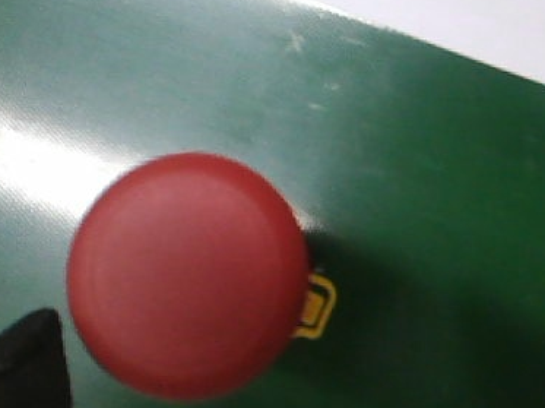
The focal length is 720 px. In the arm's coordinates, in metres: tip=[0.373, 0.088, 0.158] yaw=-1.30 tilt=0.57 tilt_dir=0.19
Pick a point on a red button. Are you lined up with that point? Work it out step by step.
Red button: at (189, 272)
Where the gripper would land: (307, 341)
Gap right in the image ≈ -0.019 m
Gap up in the image ≈ 0.013 m
Image right, in the arm's axes = (cos(yaw), sin(yaw)) = (cos(-1.30), sin(-1.30)) = (0.267, -0.964)
Image up, in the arm's axes = (-sin(yaw), cos(yaw)) = (0.964, 0.267)
Move = gap right × image right + gap up × image up = -0.019 × (0.267, -0.964) + 0.013 × (0.964, 0.267) = (0.007, 0.022) m
Target = tip + move = (0.373, 0.088) + (0.007, 0.022) = (0.380, 0.110) m
Length of the move = √(0.007² + 0.022²) = 0.023 m
Lined up (within 0.02 m)? 0.023 ≥ 0.02, so no
